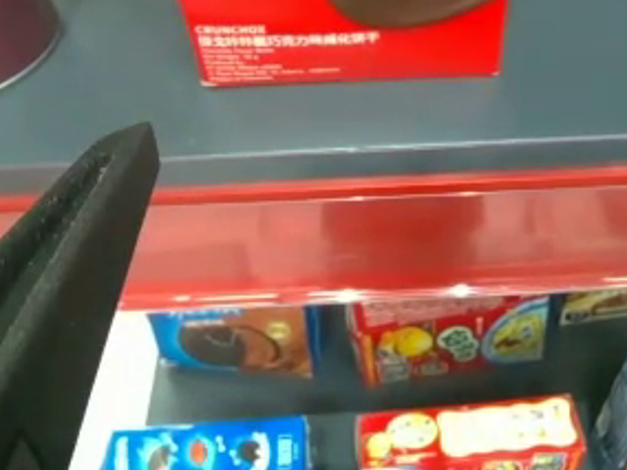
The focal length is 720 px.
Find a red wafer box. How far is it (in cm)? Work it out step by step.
Pixel: (480, 453)
Opposite edges: (360, 466), (584, 443)
Apparent span = sqrt((584 - 360)^2 + (466 - 443)^2) = 225 px
Actual span: about 14.5 cm
Depth = focal length * actual span / apparent span = 720 * 14.5 / 225 = 46.4 cm
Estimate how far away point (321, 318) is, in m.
0.58
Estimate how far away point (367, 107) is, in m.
0.22
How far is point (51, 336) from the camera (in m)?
0.09
